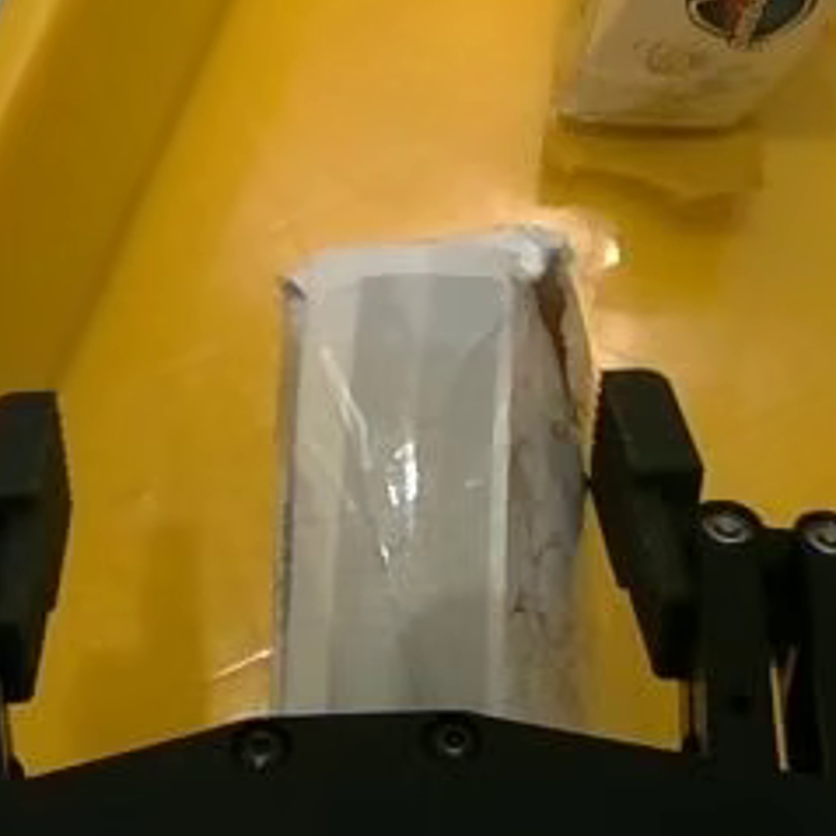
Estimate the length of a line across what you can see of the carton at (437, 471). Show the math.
True size ≈ 3.3 cm
Edges: (286, 467), (583, 476)
Apparent size = √((583 - 286)² + (476 - 467)²) = 297 px
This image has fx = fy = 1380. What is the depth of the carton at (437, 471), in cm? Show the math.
Distance from the camera = focal length × true size / apparent size = 1380 × 3.3 / 297 = 15.3 cm
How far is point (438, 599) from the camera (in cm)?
14.1
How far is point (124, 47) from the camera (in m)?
0.230
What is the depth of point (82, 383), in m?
0.253
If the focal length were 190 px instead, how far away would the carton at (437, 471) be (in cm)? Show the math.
Distance from the camera = focal length × true size / apparent size = 190 × 3.3 / 297 = 2.1 cm
